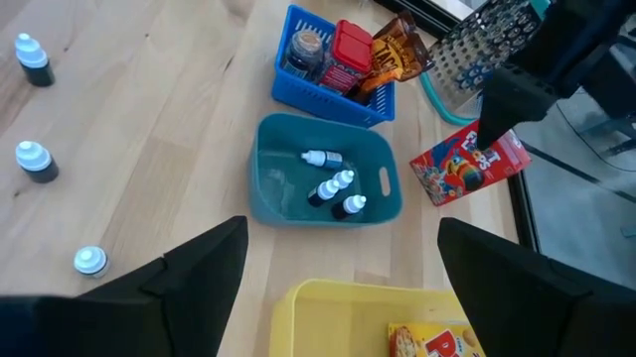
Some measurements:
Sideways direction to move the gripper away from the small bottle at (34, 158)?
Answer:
right
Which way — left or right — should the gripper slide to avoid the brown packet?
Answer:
left
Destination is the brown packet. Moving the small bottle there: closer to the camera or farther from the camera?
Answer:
farther
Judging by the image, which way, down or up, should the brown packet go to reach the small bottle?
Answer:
down
